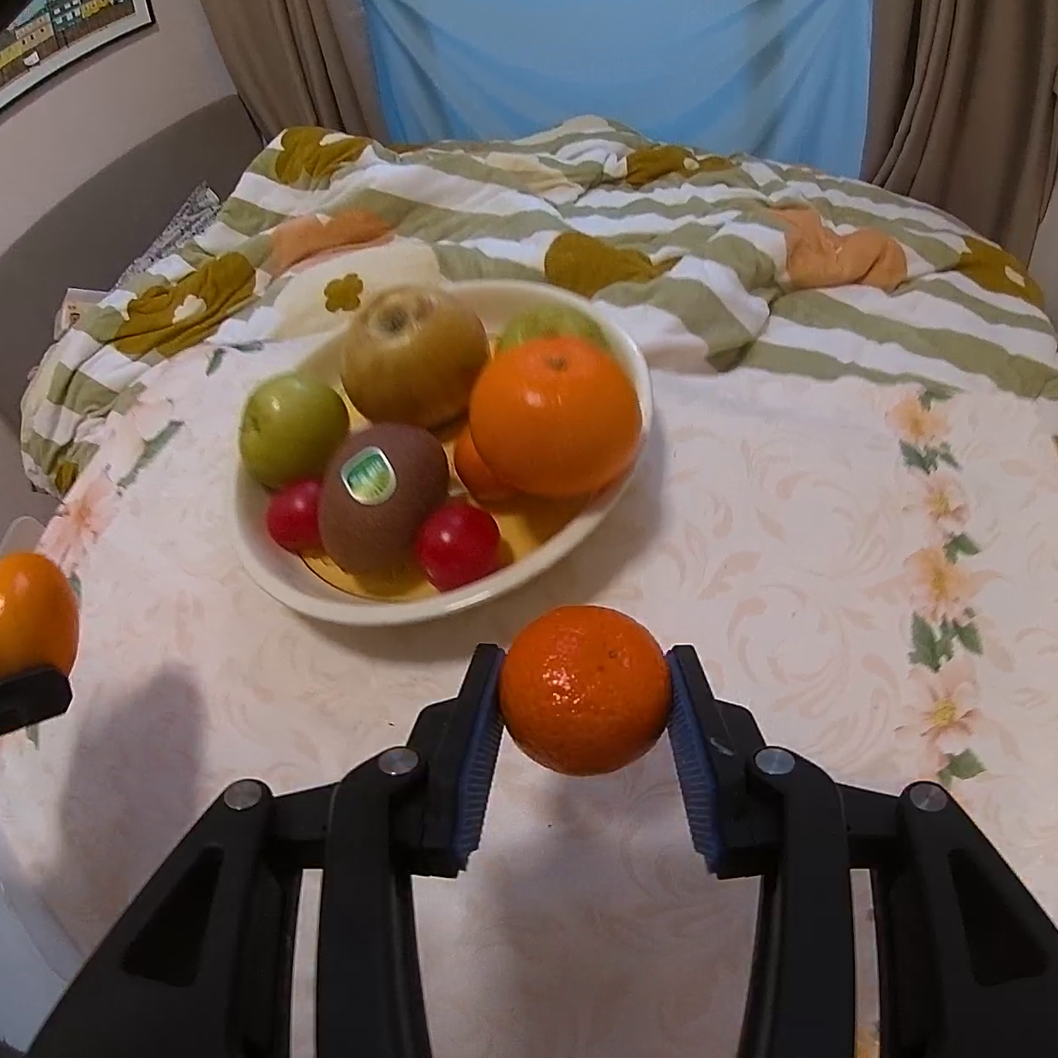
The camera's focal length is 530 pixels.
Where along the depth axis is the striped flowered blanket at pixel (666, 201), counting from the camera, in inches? I'd estimate 30.2 in.
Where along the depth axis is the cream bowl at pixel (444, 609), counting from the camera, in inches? I'd estimate 6.5 in.
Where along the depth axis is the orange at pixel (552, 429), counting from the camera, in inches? I'd estimate 6.2 in.
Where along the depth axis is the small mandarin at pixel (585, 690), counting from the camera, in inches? I'd estimate 3.9 in.
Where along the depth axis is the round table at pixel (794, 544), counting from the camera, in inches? I'd estimate 8.0 in.
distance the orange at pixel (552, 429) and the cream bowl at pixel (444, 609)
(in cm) Straight line: 6.6 cm.
